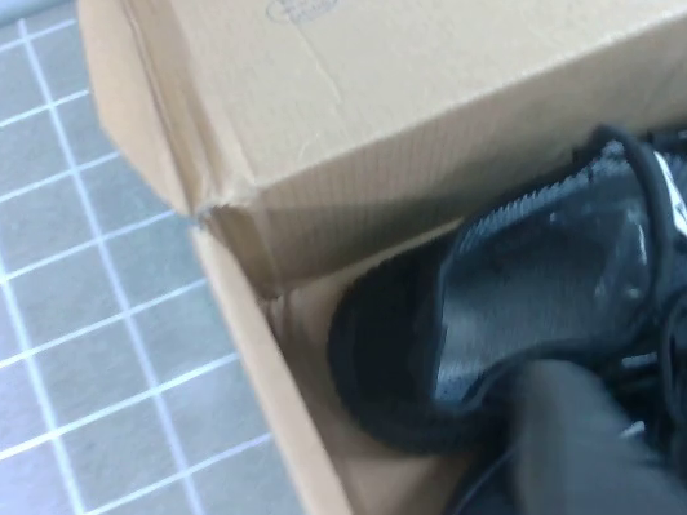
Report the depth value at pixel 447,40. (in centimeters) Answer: approx. 28.0 cm
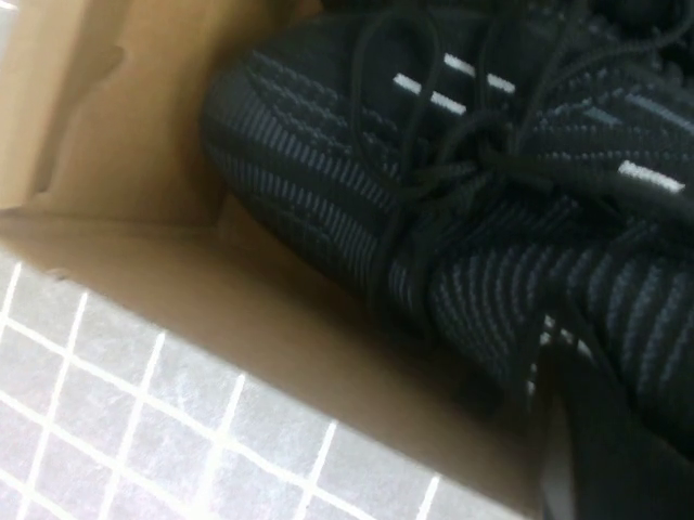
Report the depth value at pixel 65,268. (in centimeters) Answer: approx. 17.7 cm
